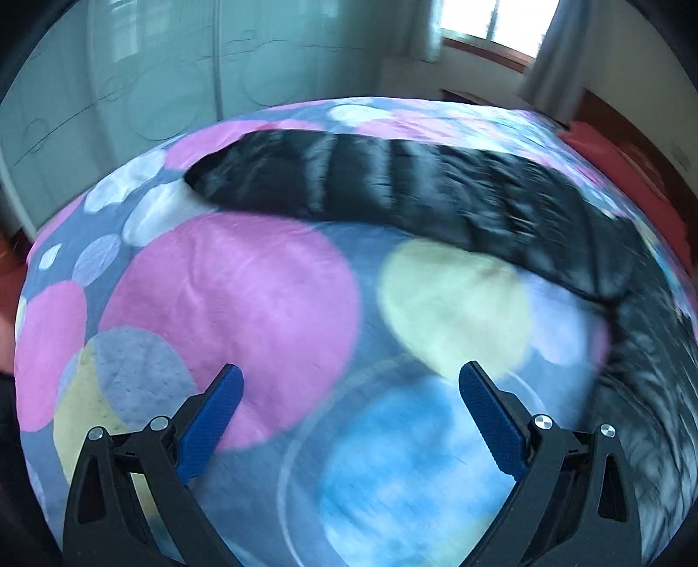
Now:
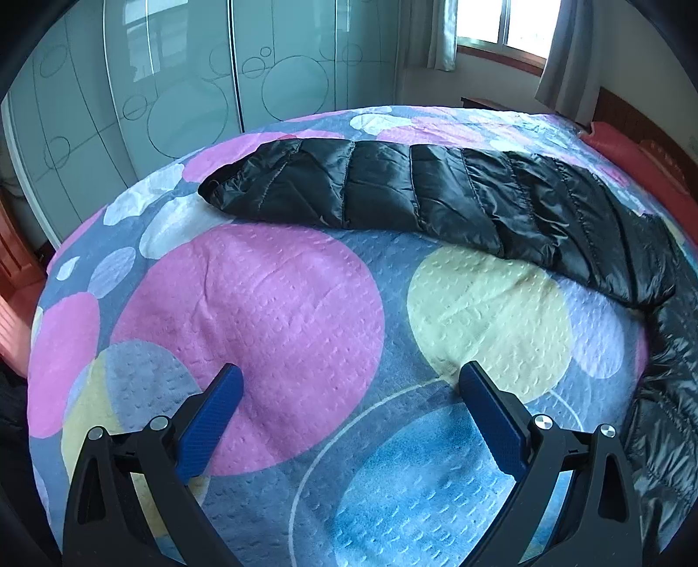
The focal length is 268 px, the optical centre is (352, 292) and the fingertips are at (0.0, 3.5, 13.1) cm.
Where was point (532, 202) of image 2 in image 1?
[503, 200]
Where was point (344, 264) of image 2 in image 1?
[323, 253]
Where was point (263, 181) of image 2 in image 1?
[246, 171]
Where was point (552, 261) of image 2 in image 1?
[519, 256]
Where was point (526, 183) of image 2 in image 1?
[498, 182]
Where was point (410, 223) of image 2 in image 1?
[385, 217]
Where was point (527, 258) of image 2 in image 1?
[494, 253]
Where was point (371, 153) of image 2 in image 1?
[351, 147]
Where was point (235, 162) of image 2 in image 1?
[218, 151]
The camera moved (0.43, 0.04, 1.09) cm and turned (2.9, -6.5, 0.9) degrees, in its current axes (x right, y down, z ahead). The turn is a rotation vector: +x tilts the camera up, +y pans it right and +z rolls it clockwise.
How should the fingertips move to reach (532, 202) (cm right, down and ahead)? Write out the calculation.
In image 1: (503, 200)
Lens distortion: too large to triangulate
Estimated depth ≈ 16.3 cm
Right of the camera ≈ 13.9 cm
Down from the camera ≈ -7.0 cm
Offset = (right, down, depth) - fingertips = (13.9, -7.0, 16.3) - (0.0, 3.5, 13.1) = (13.9, -10.5, 3.2) cm
Would closing now pinch that exact spot? no
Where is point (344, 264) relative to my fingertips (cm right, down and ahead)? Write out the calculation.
In image 1: (323, 253)
Lens distortion: small
With the camera's turn undone = (323, 253) rotated by (-2.9, 6.5, -0.9) degrees = (353, 267)
Disparity in x = 353 - 344 = 9 px, too small to triangulate
Estimated depth ≈ 14.2 cm
Right of the camera = (x - centre x) * depth / focal length = (344 - 352) * 14.2 / 268 = -0.4 cm
Down from the camera = (y - centre y) * depth / focal length = (264 - 292) * 14.2 / 268 = -1.5 cm
Offset = (right, down, depth) - fingertips = (-0.4, -1.5, 14.2) - (0.0, 3.5, 13.1) = (-0.4, -5.0, 1.1) cm
Would closing now pinch that exact spot? no
